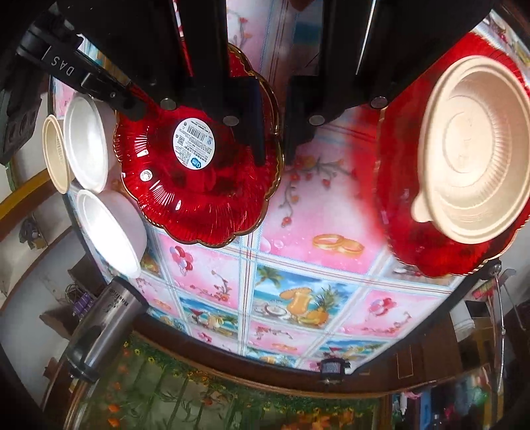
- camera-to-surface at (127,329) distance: 0.334m.
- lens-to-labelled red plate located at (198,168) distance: 0.156m.
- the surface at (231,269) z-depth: 0.251m.
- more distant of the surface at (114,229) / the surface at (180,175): The surface at (114,229).
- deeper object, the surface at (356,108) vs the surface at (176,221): The surface at (176,221).
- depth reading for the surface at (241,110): 0.074m.
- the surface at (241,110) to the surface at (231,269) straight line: 0.215m.
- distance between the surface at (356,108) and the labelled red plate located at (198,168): 0.132m.
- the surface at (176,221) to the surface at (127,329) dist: 0.415m.
